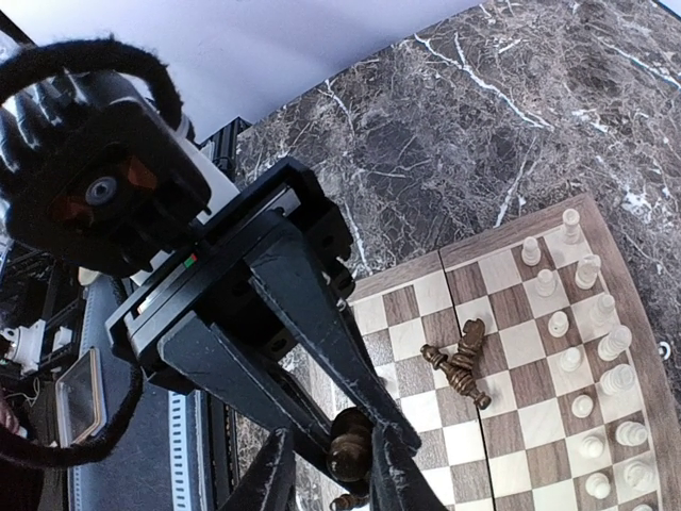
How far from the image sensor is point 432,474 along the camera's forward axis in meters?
0.23

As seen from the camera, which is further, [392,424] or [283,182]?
[283,182]

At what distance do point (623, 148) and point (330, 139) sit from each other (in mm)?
360

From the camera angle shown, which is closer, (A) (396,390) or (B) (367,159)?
(A) (396,390)

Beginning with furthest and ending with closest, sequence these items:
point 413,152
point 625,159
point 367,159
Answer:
1. point 367,159
2. point 413,152
3. point 625,159

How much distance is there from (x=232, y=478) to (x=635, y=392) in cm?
40.0

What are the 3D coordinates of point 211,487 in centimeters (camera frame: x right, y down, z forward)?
(-14.1, 27.1, 35.6)

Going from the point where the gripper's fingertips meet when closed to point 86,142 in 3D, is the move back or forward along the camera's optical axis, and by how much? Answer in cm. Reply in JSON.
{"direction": "back", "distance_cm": 4.2}

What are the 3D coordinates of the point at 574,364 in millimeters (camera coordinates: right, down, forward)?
(164, 73, 202)

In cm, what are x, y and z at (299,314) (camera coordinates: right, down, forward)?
(-0.9, 1.7, 10.5)

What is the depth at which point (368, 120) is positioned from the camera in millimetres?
456

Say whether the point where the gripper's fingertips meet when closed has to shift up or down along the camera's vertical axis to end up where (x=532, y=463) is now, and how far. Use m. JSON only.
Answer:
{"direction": "down", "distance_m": 0.092}

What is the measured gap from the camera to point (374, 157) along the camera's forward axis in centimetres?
42.5

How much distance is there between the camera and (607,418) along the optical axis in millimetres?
184

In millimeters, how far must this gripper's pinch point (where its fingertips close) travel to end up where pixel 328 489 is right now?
241

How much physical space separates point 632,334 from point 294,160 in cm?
25.4

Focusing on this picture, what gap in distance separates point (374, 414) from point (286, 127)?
52.3cm

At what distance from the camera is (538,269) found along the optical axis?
25.3 cm

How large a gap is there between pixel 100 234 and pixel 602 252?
0.30m

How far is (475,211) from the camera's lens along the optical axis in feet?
1.08

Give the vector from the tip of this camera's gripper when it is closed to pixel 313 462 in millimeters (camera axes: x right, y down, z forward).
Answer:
(-5, 8, 1)

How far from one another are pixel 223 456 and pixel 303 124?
0.47 m

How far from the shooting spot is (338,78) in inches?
21.05

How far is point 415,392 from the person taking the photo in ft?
0.88

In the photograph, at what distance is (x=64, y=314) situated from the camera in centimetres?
77.0

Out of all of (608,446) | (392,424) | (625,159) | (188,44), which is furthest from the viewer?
(188,44)

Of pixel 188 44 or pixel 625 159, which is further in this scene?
pixel 188 44
